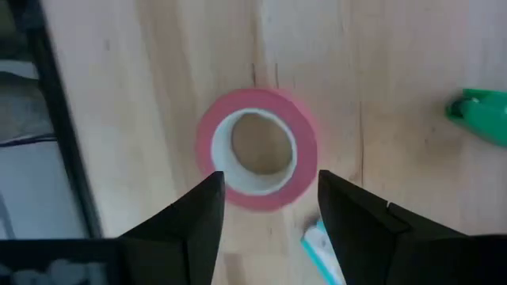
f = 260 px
Where along the depth axis is the pink tape roll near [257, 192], counting from the camera (inches)? Roughly is fine. Answer in a sentence. Answer: The distance from the camera to the pink tape roll is 5 in.
